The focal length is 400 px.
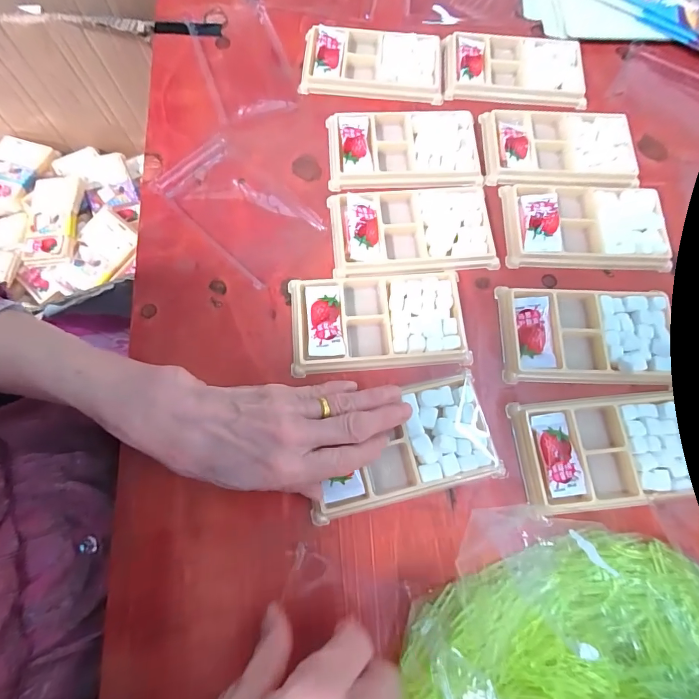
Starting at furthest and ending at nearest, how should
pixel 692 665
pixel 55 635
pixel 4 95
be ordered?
pixel 4 95, pixel 55 635, pixel 692 665

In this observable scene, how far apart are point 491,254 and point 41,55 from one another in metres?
0.66

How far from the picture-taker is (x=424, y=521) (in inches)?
10.71

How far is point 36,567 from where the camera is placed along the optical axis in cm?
25.8

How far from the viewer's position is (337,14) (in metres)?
0.42

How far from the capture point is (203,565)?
0.26m

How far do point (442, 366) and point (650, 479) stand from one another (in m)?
0.16

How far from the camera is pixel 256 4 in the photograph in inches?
16.16

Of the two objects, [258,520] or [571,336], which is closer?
[258,520]

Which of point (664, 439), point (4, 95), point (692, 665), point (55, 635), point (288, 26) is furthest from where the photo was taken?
point (4, 95)

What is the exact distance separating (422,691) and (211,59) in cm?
55.5

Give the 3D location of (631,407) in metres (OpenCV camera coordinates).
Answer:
(0.207, 0.043, 0.288)

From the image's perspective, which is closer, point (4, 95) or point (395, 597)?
point (395, 597)

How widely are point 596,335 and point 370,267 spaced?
7.18 inches

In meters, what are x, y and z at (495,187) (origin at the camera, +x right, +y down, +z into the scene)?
(0.131, -0.145, 0.355)

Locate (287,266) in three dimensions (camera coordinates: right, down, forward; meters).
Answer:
(-0.051, -0.068, 0.324)

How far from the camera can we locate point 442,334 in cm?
30.3

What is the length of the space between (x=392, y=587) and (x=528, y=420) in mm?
147

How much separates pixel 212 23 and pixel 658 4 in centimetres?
45.7

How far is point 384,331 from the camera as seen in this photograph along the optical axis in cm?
30.6

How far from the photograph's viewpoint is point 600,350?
29.9 centimetres

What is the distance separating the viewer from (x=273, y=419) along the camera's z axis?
0.775ft

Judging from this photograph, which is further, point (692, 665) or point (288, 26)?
point (288, 26)
